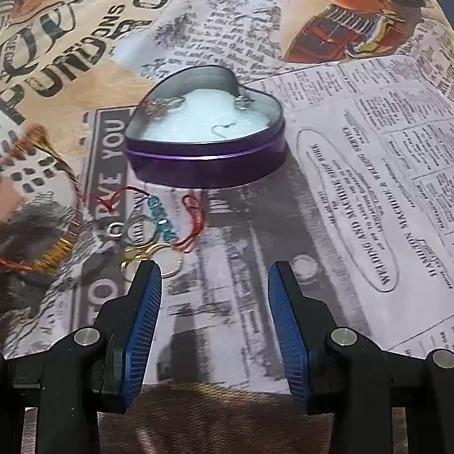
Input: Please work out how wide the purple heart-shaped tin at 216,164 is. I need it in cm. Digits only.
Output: 9.8
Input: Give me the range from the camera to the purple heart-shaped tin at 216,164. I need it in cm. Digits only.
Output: 19.9
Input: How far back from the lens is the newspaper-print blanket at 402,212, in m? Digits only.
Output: 0.182
